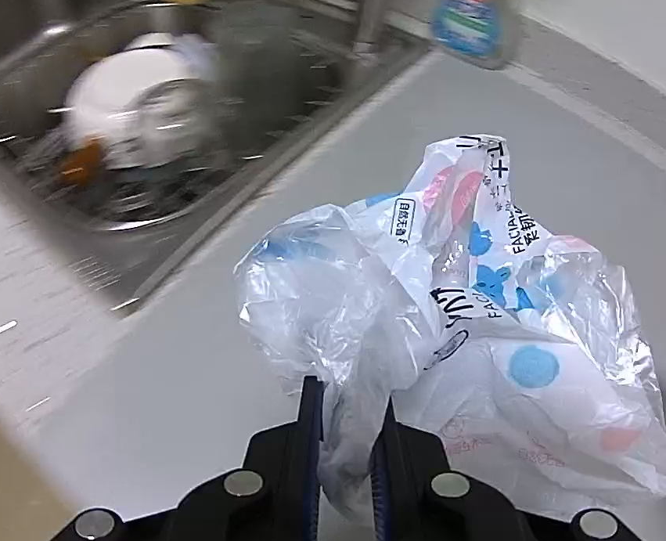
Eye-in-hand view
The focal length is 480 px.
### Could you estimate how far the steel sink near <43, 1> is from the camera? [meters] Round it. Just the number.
0.65

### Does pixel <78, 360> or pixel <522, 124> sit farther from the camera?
pixel <522, 124>

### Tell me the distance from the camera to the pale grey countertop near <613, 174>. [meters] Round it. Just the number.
0.38

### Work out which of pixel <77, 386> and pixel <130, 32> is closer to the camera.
pixel <77, 386>

